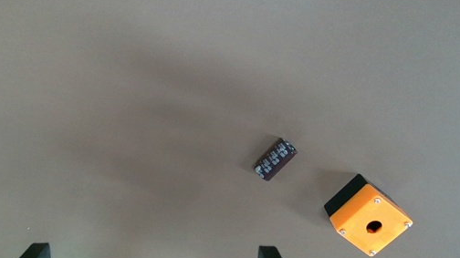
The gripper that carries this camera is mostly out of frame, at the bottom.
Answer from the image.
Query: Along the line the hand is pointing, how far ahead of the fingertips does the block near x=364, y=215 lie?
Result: around 30.6 centimeters
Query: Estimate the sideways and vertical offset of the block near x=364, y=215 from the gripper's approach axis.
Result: 26.6 centimeters right / 9.9 centimeters down
